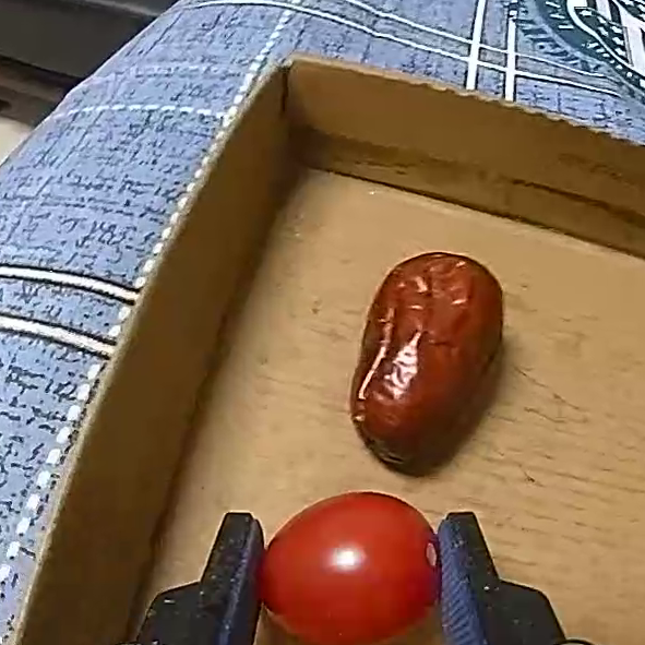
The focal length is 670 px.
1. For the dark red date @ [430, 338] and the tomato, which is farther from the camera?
The dark red date is the more distant one.
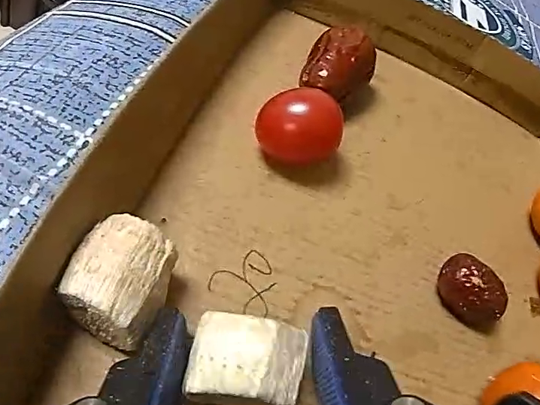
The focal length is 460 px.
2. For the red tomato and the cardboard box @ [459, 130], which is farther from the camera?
The cardboard box is the more distant one.
